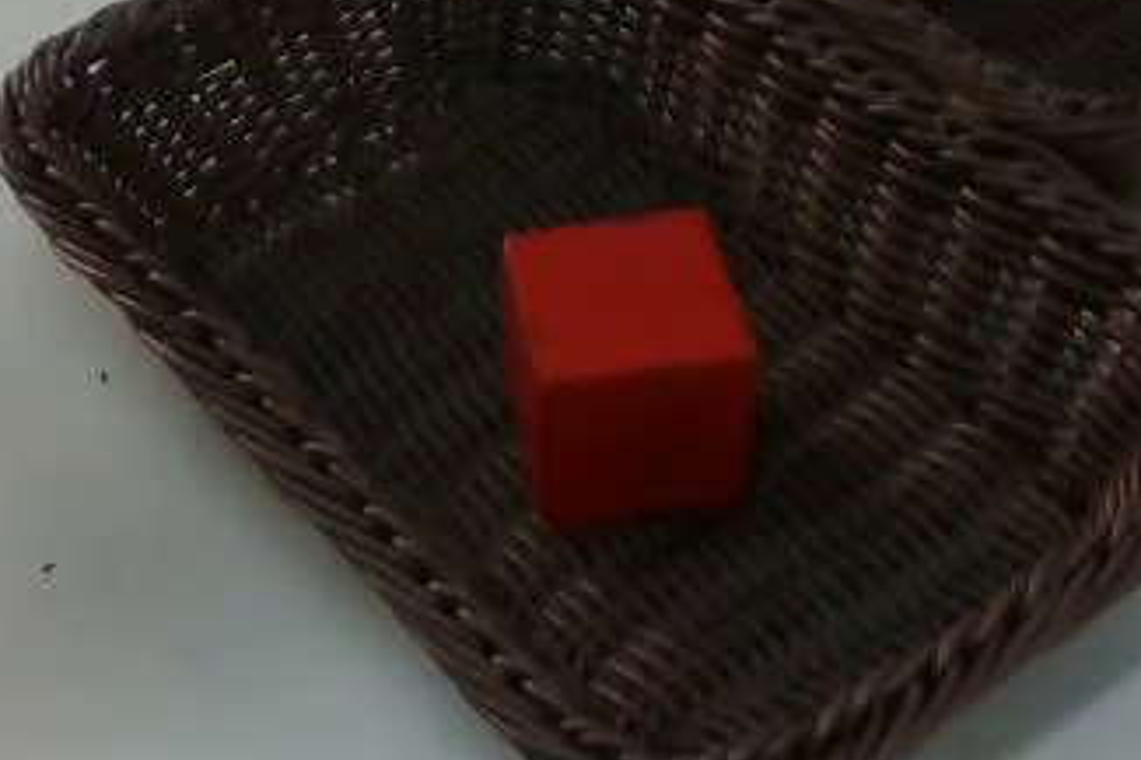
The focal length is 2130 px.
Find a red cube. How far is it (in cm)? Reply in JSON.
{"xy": [631, 348], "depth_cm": 46.6}
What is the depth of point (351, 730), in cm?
47.9
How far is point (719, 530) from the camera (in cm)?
49.5
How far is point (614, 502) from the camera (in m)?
0.492
